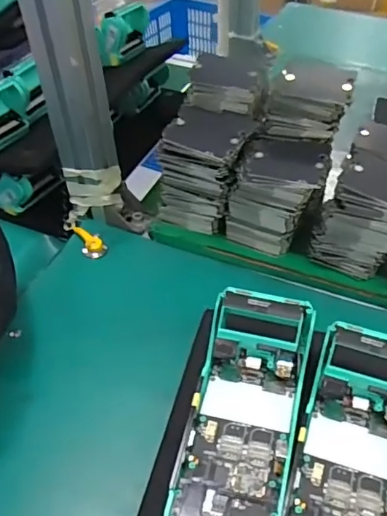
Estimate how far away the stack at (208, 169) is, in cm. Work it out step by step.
Endpoints: (223, 111), (180, 227)
Real size ~ 12.1 cm
Size in the image = sqrt((223 - 180)**2 + (227 - 111)**2) = 124 px
Focal length ~ 490 px
Depth = focal length * real size / size in the image = 490 * 12.1 / 124 = 47.8 cm
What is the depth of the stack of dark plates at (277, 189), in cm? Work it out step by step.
Endpoints: (297, 139), (258, 251)
Real size ~ 11.2 cm
Size in the image = sqrt((297 - 258)**2 + (251 - 139)**2) = 119 px
Depth = focal length * real size / size in the image = 490 * 11.2 / 119 = 46.1 cm
